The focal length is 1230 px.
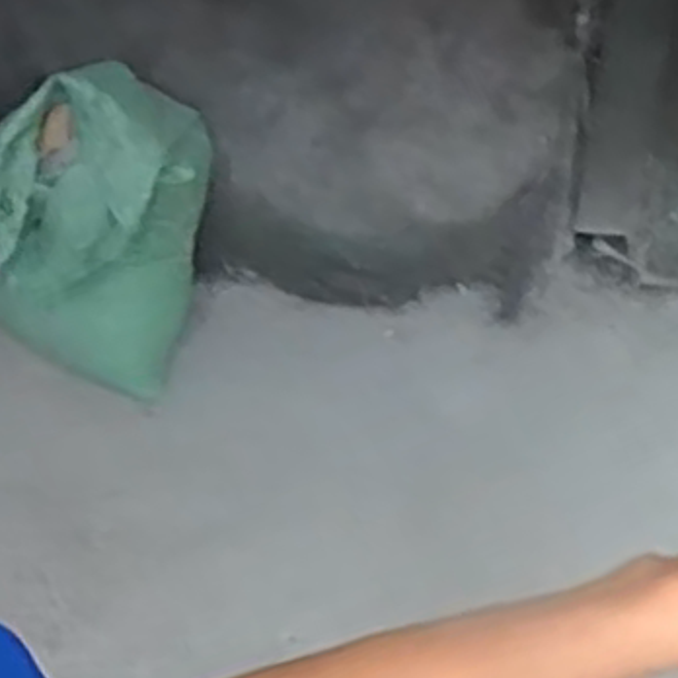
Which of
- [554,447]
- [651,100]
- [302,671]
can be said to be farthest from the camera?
[554,447]

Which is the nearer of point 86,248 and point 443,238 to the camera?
point 86,248

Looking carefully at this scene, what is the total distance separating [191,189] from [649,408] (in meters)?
0.782

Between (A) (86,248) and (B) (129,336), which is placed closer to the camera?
(A) (86,248)

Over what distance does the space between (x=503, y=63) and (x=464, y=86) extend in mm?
69

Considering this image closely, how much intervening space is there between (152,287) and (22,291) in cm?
24.3

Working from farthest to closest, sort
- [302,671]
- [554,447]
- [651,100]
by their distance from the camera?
[554,447] → [651,100] → [302,671]

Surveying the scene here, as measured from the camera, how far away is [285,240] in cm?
201.8

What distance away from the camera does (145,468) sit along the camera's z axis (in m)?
1.921

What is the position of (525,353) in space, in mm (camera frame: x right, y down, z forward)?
(298, 23, 1971)

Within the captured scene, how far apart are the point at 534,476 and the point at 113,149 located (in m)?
0.807

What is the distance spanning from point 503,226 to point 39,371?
2.548ft

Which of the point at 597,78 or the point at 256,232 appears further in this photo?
the point at 256,232

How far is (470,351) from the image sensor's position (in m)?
1.982

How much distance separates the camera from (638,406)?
1.929 m

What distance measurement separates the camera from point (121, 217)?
175.7 cm

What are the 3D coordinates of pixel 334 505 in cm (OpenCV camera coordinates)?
(-0.7, 26.1, 193.0)

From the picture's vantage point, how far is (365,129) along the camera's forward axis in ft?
6.059

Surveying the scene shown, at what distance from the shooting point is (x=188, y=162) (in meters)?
1.755

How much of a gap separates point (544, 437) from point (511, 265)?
276 mm

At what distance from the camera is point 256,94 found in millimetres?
1828

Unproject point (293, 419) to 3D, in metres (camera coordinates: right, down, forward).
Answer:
(-0.072, 0.128, 1.956)

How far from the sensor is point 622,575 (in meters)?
0.503
